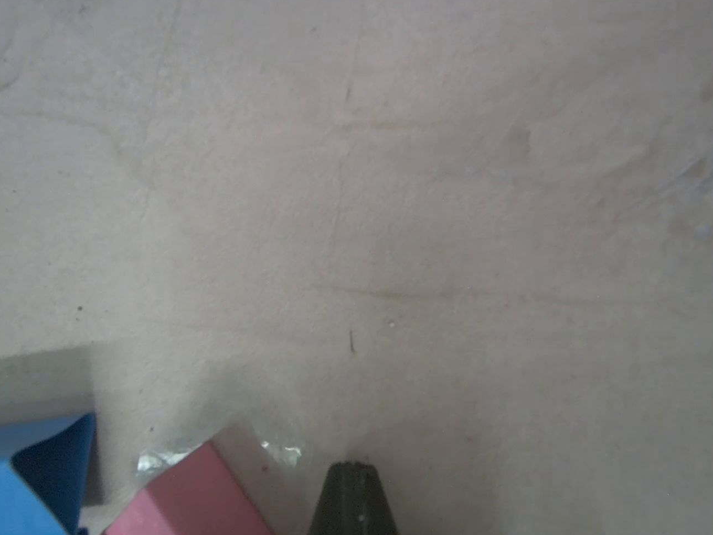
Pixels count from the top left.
<question>What is the depth value of point (x=629, y=396)? No need to be exact.</question>
<answer>About 93 mm</answer>
<question>I want the depth gap: how far behind point (x=368, y=473) is point (x=239, y=96)? No need to be exact.</question>
<answer>About 25 mm</answer>
<question>I want to know how far point (x=655, y=32) is from point (x=368, y=473). No need to be exact.</question>
<answer>About 129 mm</answer>
